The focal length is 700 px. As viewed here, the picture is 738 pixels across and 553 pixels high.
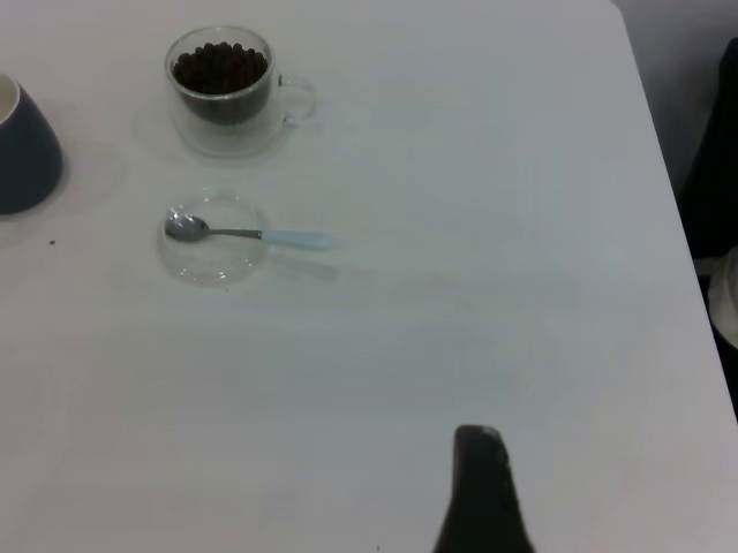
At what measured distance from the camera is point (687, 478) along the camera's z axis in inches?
18.58

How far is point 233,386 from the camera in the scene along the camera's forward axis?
49.9cm

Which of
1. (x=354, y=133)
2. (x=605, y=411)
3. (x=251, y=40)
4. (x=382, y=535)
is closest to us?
(x=382, y=535)

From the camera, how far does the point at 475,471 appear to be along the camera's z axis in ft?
0.346

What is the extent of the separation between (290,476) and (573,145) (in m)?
0.381

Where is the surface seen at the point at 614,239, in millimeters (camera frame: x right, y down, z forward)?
(205, -36, 575)

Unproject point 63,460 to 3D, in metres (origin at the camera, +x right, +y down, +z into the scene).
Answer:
(-0.198, 0.118, 0.469)

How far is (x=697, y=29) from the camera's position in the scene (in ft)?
2.865

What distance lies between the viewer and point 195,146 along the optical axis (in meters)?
0.618

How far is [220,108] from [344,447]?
283 mm

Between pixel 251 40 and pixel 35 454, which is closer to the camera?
pixel 35 454

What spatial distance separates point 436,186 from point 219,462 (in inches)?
11.39

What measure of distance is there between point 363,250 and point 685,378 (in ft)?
0.841

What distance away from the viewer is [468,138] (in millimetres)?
630

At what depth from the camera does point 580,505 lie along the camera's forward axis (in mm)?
461

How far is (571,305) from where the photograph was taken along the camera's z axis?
21.28 inches

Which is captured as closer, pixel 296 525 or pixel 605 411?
pixel 296 525

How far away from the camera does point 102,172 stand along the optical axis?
1.967 feet

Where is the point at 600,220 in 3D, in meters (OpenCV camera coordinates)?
(0.197, -0.052, 0.584)

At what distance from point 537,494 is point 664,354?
0.149 metres

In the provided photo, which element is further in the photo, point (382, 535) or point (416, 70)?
point (416, 70)

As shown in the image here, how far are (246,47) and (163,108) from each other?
11.1cm

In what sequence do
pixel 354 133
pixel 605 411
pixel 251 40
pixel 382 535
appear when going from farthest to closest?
pixel 354 133
pixel 251 40
pixel 605 411
pixel 382 535
